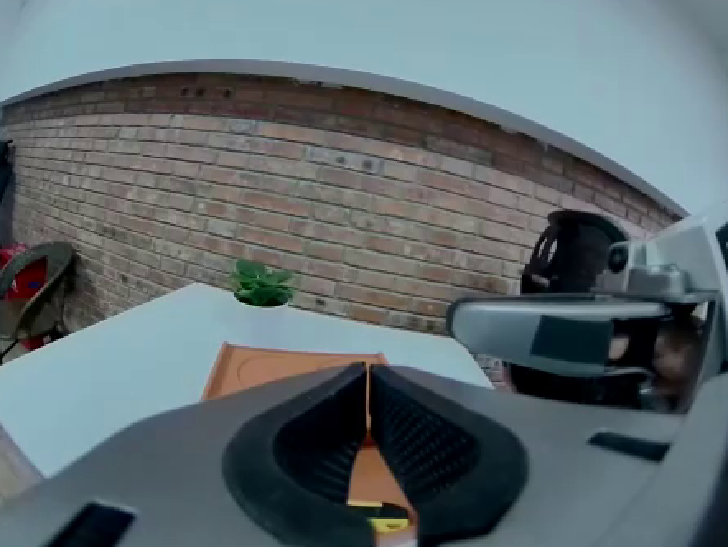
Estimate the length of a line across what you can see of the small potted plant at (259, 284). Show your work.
Physical size ≈ 12.0 cm
Edges: (230, 279), (292, 291)
Size in the image = √((292 − 230)² + (291 − 279)²) = 63 px
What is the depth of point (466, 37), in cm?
61.4
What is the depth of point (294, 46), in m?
0.605
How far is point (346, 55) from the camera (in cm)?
61.3
